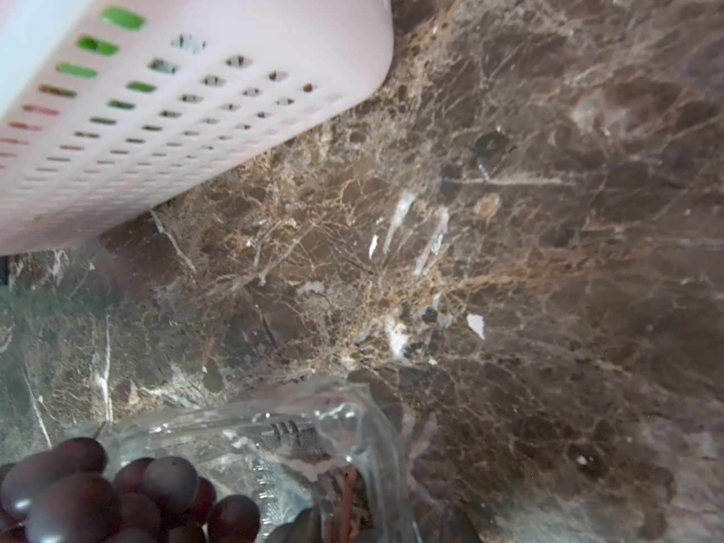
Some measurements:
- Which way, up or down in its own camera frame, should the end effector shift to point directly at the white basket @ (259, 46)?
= up
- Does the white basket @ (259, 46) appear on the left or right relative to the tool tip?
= left
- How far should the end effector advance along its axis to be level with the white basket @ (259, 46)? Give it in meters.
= 0.046
